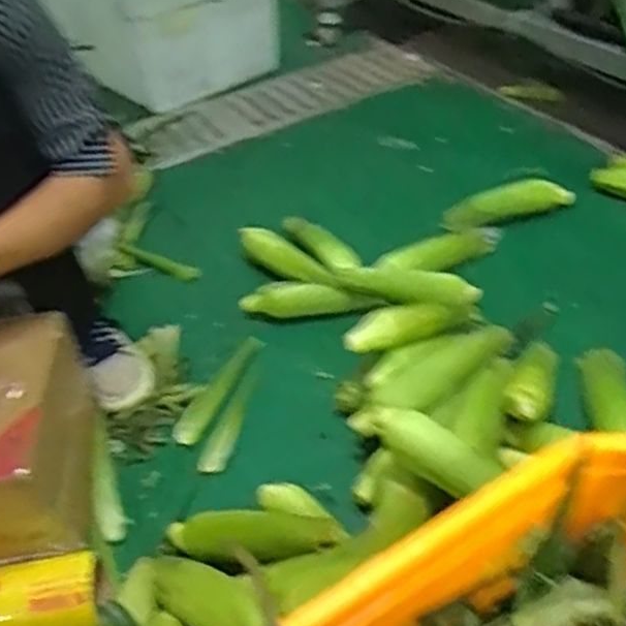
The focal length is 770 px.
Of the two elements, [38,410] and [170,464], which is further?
[170,464]

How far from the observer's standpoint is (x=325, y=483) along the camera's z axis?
3.456 feet

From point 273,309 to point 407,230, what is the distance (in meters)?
0.67

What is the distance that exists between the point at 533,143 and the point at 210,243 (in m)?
0.79

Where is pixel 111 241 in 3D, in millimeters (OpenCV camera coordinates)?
(-387, -138, 1471)

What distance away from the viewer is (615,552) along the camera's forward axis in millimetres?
674

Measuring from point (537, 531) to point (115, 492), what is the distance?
61.8 cm

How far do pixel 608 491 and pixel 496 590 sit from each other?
133 millimetres

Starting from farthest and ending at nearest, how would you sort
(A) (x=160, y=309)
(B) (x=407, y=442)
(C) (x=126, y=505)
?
1. (A) (x=160, y=309)
2. (C) (x=126, y=505)
3. (B) (x=407, y=442)

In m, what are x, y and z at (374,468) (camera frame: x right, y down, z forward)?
(0.080, 0.201, 1.000)

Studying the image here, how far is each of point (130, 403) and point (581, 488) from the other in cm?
74.8

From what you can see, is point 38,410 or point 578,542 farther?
point 38,410

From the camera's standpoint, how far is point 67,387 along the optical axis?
106.6 cm

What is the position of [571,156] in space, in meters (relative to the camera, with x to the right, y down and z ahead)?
(0.565, -0.342, 1.676)

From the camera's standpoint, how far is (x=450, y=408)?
3.405 ft

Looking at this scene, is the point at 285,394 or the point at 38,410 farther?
the point at 285,394

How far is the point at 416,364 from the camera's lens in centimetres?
108.5

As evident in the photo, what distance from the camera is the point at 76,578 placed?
87.4cm

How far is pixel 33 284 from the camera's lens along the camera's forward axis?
1.16 metres

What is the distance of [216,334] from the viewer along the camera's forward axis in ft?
4.28

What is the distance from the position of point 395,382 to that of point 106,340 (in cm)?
45.2

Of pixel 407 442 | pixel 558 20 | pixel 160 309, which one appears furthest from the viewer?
pixel 558 20

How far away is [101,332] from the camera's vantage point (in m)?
1.19
